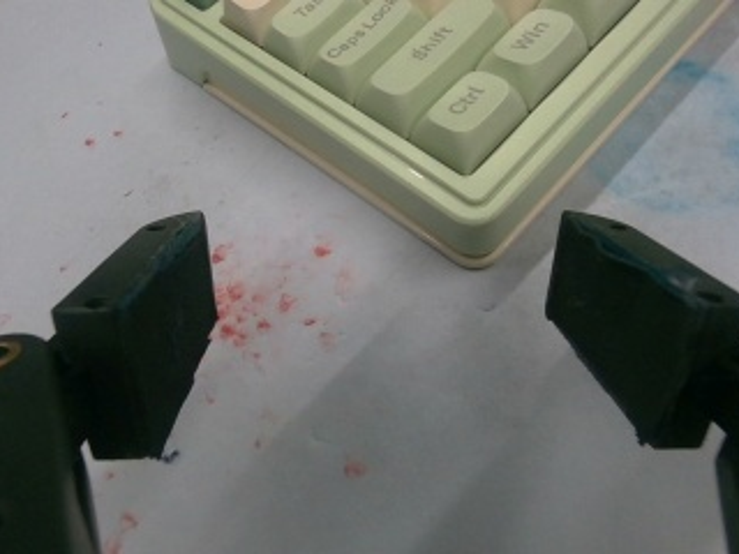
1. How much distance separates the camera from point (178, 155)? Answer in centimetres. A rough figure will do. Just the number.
17
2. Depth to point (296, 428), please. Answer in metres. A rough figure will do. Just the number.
0.12
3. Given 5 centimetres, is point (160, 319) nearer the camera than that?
no
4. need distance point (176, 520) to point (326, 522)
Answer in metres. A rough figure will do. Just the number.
0.04
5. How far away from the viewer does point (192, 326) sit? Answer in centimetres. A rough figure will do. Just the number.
9
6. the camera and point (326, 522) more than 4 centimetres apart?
yes
